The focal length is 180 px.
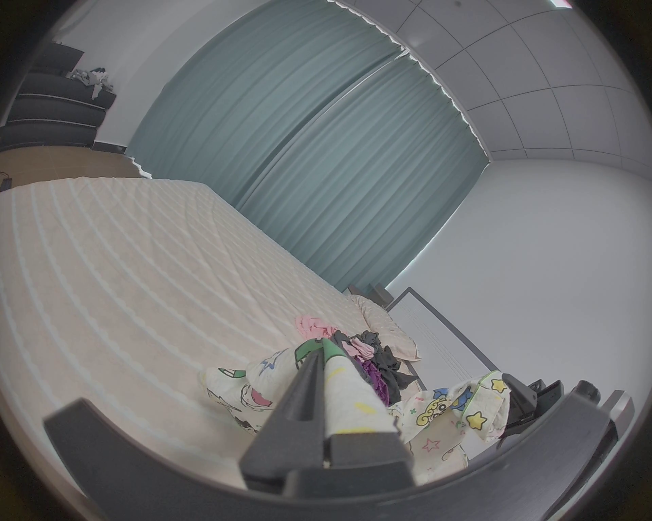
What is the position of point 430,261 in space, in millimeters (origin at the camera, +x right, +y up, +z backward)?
(1097, -14, -1676)

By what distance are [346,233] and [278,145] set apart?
3.431 ft

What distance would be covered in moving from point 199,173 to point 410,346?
234.3 cm

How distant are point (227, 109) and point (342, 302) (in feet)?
6.602

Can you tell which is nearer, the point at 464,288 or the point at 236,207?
the point at 464,288

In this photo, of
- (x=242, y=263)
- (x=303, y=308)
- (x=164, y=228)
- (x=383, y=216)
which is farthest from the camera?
(x=383, y=216)

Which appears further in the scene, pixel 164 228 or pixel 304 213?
pixel 304 213

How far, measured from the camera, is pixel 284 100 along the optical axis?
1.222m

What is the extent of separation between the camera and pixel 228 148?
4.311 feet

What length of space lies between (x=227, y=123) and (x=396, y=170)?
5.504ft

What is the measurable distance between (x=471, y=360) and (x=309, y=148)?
2.029m

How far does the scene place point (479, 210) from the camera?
4.783 feet

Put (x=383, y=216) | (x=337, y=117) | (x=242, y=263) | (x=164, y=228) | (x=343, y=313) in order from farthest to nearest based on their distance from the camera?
1. (x=383, y=216)
2. (x=337, y=117)
3. (x=343, y=313)
4. (x=242, y=263)
5. (x=164, y=228)

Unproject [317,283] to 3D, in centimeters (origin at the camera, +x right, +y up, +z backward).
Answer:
(-5.6, -16.5, -127.3)

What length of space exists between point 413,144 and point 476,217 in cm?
99.7

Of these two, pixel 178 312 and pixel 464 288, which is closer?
pixel 178 312

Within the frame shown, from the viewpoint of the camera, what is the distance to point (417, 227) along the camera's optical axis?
70.59 inches

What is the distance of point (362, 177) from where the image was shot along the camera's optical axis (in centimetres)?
154.8

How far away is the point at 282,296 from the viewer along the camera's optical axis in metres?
0.750

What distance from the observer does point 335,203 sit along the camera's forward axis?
5.254 feet

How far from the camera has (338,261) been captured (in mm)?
1808

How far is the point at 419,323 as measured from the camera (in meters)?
1.308

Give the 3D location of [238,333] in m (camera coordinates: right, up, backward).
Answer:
(-0.231, -0.195, -0.420)
